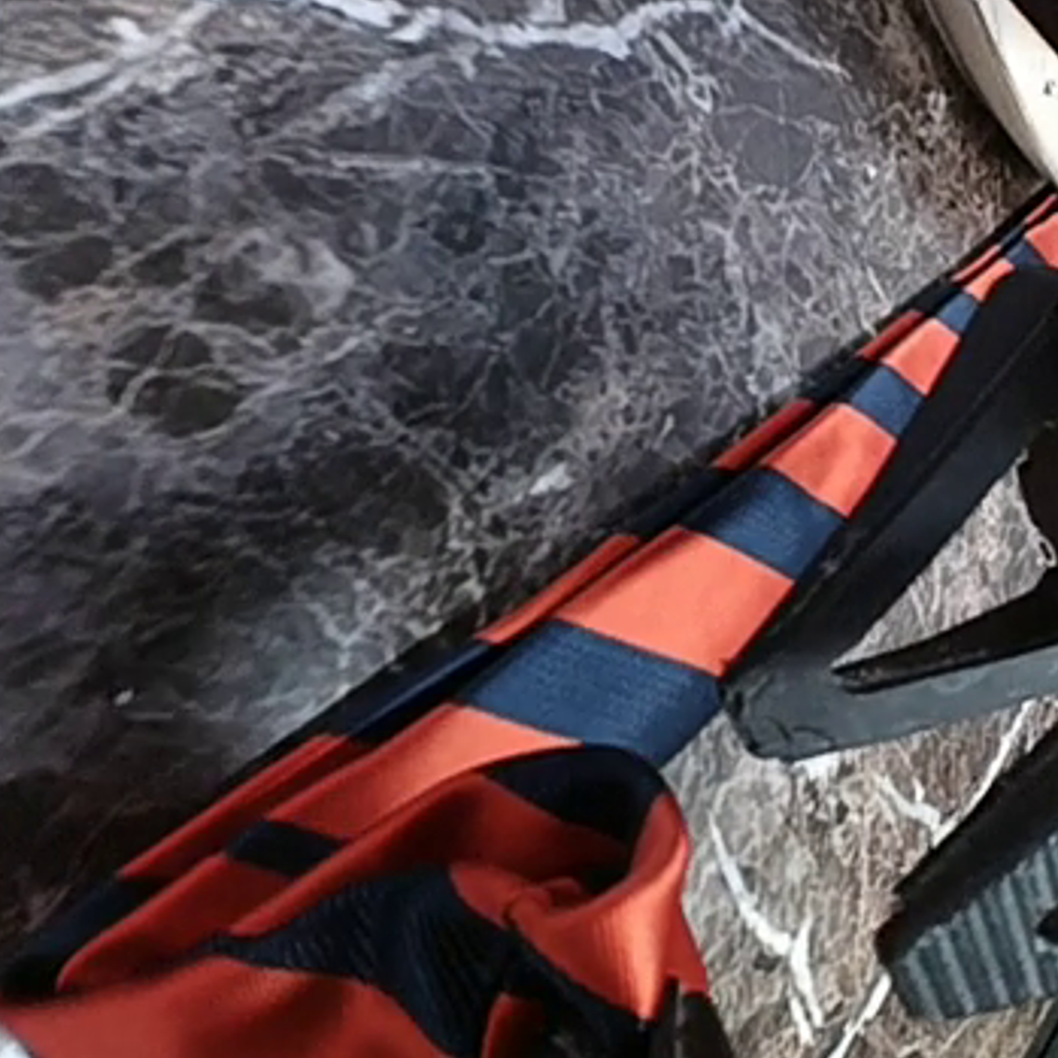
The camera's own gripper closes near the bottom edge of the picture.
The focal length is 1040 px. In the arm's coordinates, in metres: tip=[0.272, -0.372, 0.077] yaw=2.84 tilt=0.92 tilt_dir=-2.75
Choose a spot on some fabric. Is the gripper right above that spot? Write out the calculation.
Fabric: pixel (307, 989)
Going straight down, the gripper lands at: (316, 904)
Offset right in the picture ≈ -0.021 m
Offset up in the picture ≈ 0.002 m
Picture right, in the arm's axes = (cos(yaw), sin(yaw)) = (cos(2.84), sin(2.84)) = (-0.955, 0.297)
Picture up, in the arm's axes = (-sin(yaw), cos(yaw)) = (-0.297, -0.955)
Move = offset right · picture right + offset up · picture up = -0.021 · (-0.955, 0.297) + 0.002 · (-0.297, -0.955) = (0.019, -0.008) m
New position = tip + move = (0.272, -0.372) + (0.019, -0.008) = (0.291, -0.380) m
Length of the move = √(0.019² + (-0.008)²) = 0.021 m
Lined up (within 0.02 m)? 0.021 ≥ 0.02, so no
